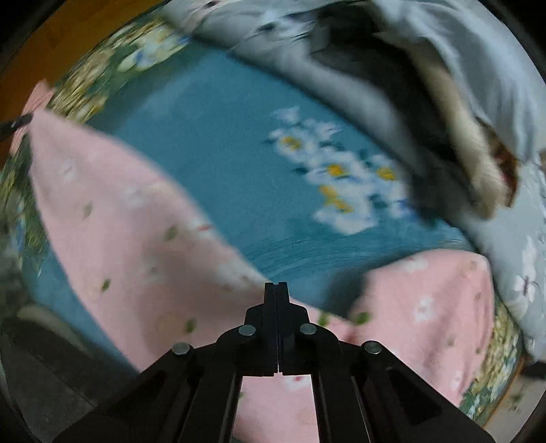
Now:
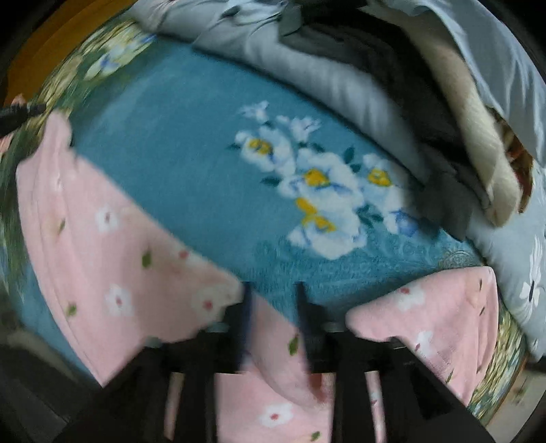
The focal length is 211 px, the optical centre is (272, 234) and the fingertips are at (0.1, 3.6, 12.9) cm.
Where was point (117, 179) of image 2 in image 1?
[161, 162]
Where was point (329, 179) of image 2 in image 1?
[347, 172]
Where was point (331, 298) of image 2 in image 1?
[348, 266]
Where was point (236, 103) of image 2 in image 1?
[271, 106]
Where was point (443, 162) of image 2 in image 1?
[437, 161]
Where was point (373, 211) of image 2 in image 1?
[382, 199]
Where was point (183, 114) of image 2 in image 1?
[223, 111]
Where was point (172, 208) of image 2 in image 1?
[215, 190]
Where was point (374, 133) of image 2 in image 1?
[383, 137]
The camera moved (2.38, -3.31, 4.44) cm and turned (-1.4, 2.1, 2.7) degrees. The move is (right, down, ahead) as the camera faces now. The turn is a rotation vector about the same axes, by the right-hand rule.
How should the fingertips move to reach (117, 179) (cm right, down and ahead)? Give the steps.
In image 1: (161, 162)
Lens distortion: too large to triangulate
Depth ~ 21.3 cm
Right of the camera ~ -20.3 cm
Down from the camera ~ -7.3 cm
Offset = (right, down, depth) - fingertips = (-20.3, -7.3, 21.3) - (0.1, 3.6, 12.9) = (-20.4, -10.9, 8.4) cm
Between the fingers? no
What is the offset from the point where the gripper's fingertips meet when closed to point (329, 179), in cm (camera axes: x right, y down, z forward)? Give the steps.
In image 1: (347, 172)
Lens distortion: too large to triangulate
Depth ~ 19.8 cm
Right of the camera ~ 5.7 cm
Down from the camera ~ -5.5 cm
Offset = (right, down, depth) - fingertips = (5.7, -5.5, 19.8) - (0.1, 3.6, 12.9) = (5.6, -9.1, 6.9) cm
Between the fingers? no
